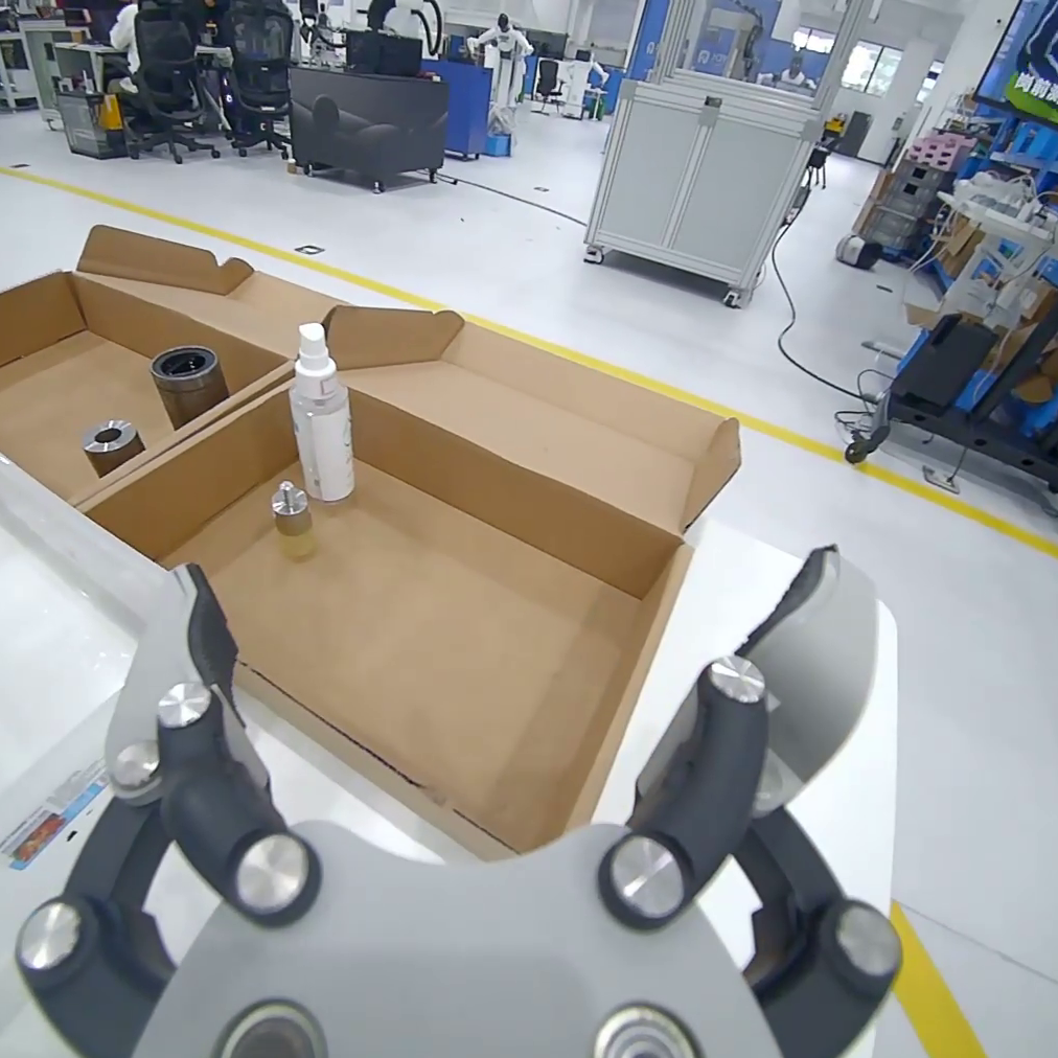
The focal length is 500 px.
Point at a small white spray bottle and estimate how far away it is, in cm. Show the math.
Location: (320, 404)
Endpoints: (293, 415), (349, 410)
Size in pixels = √((349 - 293)² + (415 - 410)²) = 56 px
Real size ≈ 3.9 cm
Distance = focal length · real size / size in pixels = 500 · 3.9 / 56 = 34.8 cm
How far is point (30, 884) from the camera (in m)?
0.23
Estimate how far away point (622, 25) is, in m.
6.44
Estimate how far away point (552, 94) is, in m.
6.58
